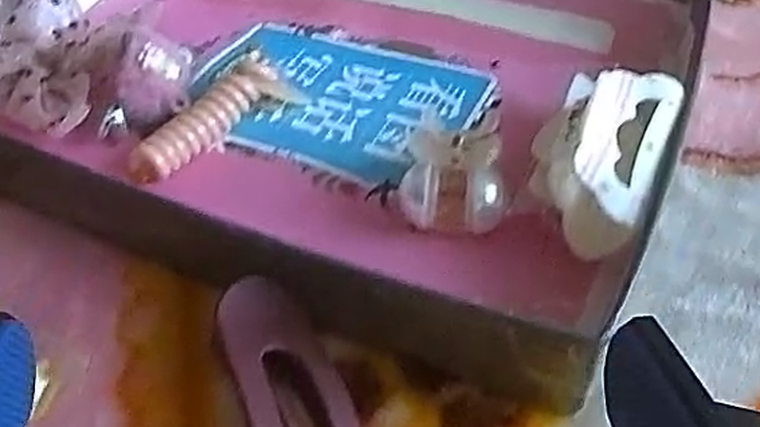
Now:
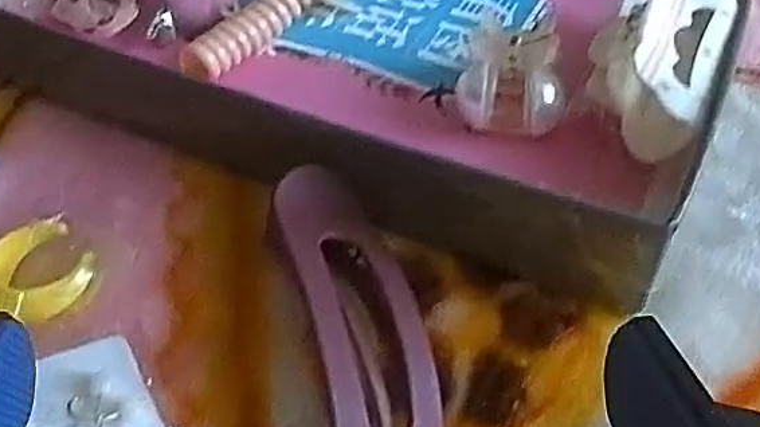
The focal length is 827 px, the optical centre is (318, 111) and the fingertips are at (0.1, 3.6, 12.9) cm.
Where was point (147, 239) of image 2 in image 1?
[99, 346]
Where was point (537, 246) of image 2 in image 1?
[476, 353]
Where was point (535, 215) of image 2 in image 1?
[472, 325]
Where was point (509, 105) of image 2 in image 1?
[452, 204]
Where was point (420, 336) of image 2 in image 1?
out of view
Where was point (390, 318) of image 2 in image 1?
out of view
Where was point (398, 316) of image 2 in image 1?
out of view
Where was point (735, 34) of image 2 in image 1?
[680, 123]
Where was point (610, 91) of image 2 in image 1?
[551, 190]
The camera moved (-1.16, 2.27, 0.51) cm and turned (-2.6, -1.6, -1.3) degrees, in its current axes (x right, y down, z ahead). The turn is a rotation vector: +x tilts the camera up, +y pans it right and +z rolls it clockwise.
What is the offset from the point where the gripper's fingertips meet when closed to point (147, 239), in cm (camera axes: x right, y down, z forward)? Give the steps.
Same point in image 1: (99, 346)
Lens distortion: too large to triangulate
Estimated depth ≈ 25.9 cm
Right of the camera ≈ -5.5 cm
Down from the camera ≈ 4.1 cm
Offset = (right, down, depth) - fingertips = (-5.5, 4.1, 25.9) - (0.1, 3.6, 12.9) = (-5.6, 0.5, 13.0) cm
Between the fingers? no
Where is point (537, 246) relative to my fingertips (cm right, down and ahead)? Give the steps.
Same point in image 1: (476, 353)
Lens distortion: too large to triangulate
Estimated depth ≈ 22.4 cm
Right of the camera ≈ 6.1 cm
Down from the camera ≈ 3.8 cm
Offset = (right, down, depth) - fingertips = (6.1, 3.8, 22.4) - (0.1, 3.6, 12.9) = (6.0, 0.2, 9.5) cm
Between the fingers? no
